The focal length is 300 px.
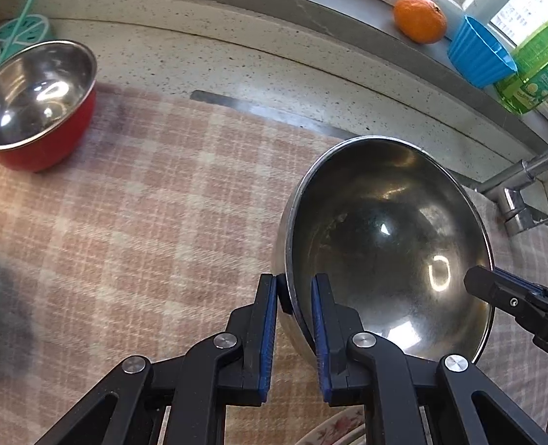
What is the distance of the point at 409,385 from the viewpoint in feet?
0.192

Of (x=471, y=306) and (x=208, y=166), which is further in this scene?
(x=208, y=166)

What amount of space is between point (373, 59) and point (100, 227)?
35.3cm

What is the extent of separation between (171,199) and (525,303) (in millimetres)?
238

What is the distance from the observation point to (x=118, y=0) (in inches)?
10.04

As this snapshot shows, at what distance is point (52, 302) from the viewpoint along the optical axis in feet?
0.522

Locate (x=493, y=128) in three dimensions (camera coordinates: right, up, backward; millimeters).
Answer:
(372, 156, -394)

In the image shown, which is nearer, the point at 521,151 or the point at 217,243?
the point at 217,243

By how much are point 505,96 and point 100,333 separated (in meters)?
0.606

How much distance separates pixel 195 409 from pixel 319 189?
12.4cm

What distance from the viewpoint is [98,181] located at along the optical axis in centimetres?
19.6

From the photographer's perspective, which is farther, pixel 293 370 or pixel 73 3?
pixel 73 3

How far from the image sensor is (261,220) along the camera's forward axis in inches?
8.87

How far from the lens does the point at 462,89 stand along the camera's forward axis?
1.140 ft

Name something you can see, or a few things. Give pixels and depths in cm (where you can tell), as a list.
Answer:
- checked cloth (143,222): 19.8 cm
- red bowl (37,107)

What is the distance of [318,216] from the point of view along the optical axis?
0.162 meters

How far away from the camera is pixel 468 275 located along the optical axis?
15.7 cm

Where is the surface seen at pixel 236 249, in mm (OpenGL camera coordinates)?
(-27, -19, -212)
